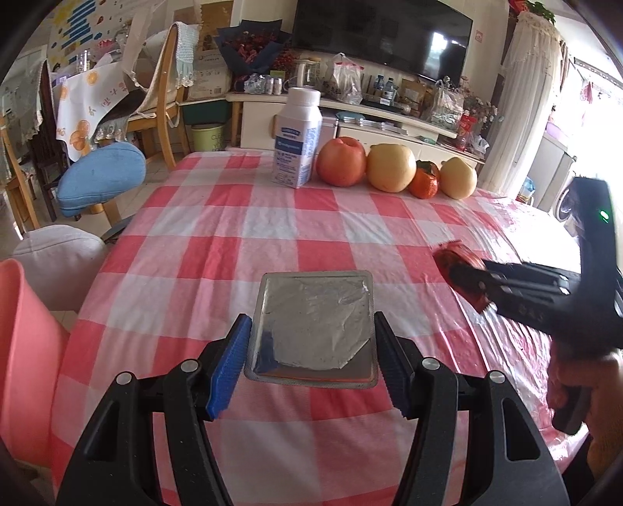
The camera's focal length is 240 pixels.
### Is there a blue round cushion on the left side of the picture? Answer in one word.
Yes

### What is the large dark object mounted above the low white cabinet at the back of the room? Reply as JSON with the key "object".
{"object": "television"}

### How far does the point at x=433, y=350 lie from the point of view of this shot in cm?
Roughly 17.1 cm from the viewpoint.

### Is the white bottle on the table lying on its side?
No, the white bottle is standing upright.

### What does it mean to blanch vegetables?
Boil them briefly, then cool them quickly.

### the depth at the point seen at x=297, y=140 in cm?
Depth: 27.5 cm.

